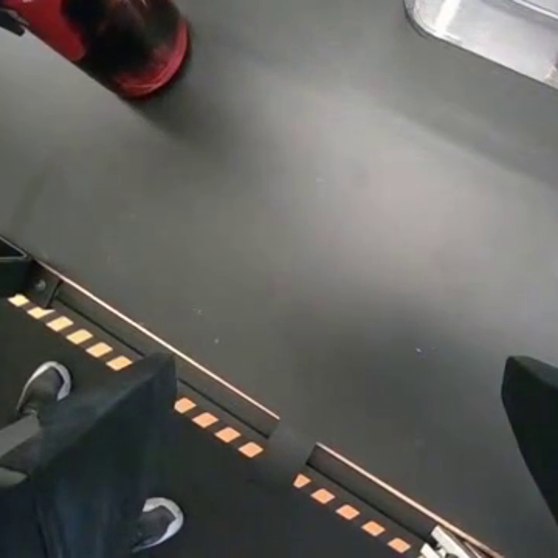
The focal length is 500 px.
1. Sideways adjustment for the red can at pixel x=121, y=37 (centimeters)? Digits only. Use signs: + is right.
-10.1
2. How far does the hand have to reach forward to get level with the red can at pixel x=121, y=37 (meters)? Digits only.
0.192
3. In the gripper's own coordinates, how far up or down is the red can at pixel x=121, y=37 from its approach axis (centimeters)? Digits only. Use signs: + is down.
-8.4
